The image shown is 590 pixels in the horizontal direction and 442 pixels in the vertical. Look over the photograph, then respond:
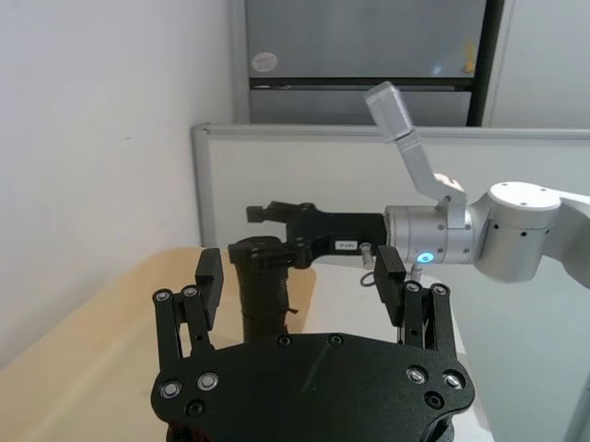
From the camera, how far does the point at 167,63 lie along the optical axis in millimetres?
714

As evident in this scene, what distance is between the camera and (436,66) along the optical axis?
1.05 m

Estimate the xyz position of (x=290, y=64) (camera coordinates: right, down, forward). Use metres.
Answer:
(-0.010, -0.481, 1.103)

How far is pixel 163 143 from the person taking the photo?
0.73 meters

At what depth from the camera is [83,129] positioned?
50.8cm

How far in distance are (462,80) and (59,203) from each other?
107.1 cm

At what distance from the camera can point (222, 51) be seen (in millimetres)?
989

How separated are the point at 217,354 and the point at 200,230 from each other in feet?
2.59

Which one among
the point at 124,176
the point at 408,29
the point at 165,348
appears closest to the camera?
the point at 165,348

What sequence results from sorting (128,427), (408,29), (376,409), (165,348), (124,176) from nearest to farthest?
1. (376,409)
2. (165,348)
3. (128,427)
4. (124,176)
5. (408,29)

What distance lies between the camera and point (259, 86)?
1.14 metres

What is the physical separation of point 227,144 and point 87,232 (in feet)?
1.21

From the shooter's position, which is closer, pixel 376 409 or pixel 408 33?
pixel 376 409

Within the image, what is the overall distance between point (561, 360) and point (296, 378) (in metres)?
0.99

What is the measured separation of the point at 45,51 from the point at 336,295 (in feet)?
1.92

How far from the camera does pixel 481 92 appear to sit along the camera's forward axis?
101.9 cm

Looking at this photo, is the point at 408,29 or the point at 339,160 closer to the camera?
the point at 339,160

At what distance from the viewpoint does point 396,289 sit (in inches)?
6.32

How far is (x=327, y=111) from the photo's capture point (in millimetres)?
1128

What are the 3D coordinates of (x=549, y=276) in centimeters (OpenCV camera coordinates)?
(57.0, 12.1, 80.1)

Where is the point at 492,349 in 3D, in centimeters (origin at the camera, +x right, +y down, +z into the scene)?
(47.5, 30.4, 86.1)

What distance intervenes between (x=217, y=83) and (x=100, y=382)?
779mm

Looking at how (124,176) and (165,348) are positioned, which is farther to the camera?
(124,176)
